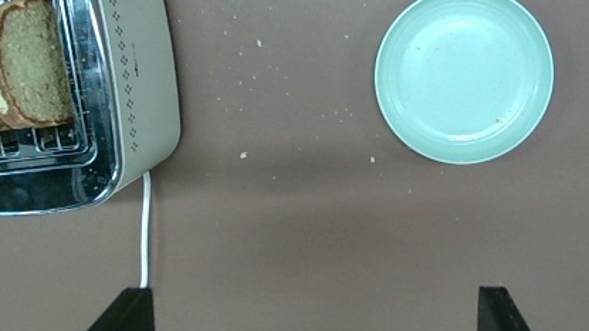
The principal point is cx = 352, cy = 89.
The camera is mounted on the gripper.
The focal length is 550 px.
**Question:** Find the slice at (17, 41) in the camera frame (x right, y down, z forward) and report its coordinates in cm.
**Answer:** (-26.4, -3.8, 43.0)

